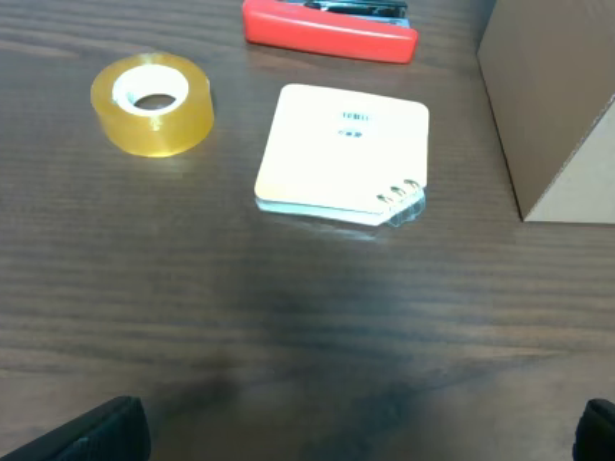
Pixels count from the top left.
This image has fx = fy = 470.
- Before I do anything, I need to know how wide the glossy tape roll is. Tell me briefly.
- Edge to edge, the glossy tape roll spans 5.3 cm.
